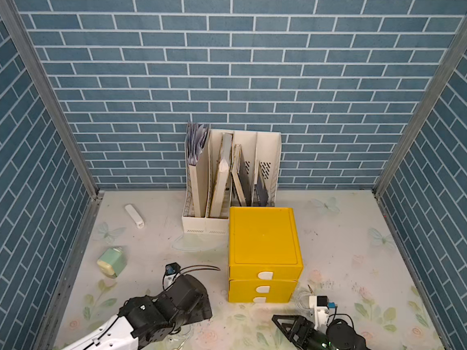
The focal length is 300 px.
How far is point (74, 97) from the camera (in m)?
0.96
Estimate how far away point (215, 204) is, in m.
1.06
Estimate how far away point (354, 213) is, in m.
1.19
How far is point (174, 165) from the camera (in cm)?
116.3
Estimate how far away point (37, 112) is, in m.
0.91
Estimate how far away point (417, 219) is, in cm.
103.7
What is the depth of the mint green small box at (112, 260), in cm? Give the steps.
Actual size ≈ 9.3 cm
Endpoints: (105, 273), (118, 246)
Size in pixels = sqrt((118 - 105)^2 + (273 - 246)^2) = 30 px
Distance = focal length * actual size / size in pixels = 300 * 9.3 / 30 = 93.0 cm
